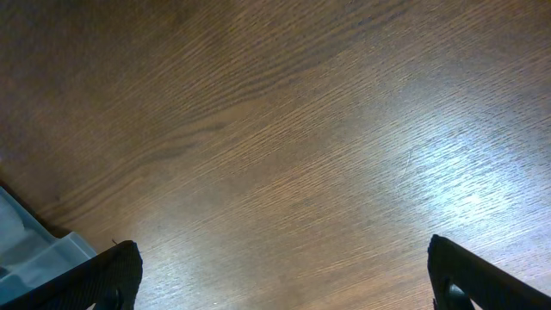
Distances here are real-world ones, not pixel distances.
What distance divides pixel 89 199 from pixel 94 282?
273 millimetres

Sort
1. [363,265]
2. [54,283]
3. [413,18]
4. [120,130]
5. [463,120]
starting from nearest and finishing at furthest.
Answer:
[54,283], [413,18], [463,120], [120,130], [363,265]

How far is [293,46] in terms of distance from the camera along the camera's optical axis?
21.8 cm

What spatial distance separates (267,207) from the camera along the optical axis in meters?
0.28

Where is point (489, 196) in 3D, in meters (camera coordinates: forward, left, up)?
(0.245, -0.192, -0.038)

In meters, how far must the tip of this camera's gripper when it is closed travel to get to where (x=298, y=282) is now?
0.24

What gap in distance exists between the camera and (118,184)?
0.29 m

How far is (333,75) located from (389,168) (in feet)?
0.31

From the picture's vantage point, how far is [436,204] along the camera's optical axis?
9.96 inches

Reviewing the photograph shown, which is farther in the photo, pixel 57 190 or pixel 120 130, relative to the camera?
pixel 57 190

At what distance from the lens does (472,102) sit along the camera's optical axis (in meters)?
0.22

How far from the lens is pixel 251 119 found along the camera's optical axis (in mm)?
244

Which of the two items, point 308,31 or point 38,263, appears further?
point 38,263

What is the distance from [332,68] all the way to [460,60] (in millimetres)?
94

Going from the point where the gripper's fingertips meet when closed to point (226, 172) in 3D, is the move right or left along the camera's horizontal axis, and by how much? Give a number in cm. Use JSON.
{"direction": "left", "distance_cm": 4.4}

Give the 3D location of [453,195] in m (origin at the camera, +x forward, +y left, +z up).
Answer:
(0.248, -0.162, -0.038)

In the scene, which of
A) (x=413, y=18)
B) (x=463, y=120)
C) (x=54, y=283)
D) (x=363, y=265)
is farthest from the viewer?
(x=363, y=265)

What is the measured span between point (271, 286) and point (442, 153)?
223mm

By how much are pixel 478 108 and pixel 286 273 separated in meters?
0.24

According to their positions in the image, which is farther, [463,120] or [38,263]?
[38,263]

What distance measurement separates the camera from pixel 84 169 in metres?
0.28

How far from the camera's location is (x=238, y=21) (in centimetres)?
21.6

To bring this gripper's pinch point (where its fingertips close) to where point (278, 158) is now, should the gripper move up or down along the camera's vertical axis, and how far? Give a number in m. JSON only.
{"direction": "up", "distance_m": 0.030}

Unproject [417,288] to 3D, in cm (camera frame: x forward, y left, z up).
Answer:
(29.2, -15.2, -14.2)

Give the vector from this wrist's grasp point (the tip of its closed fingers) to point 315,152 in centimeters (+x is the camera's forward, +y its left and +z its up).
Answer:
(15.4, -3.8, 3.6)

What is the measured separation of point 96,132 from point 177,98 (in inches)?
3.67

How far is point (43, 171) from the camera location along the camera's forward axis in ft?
0.96
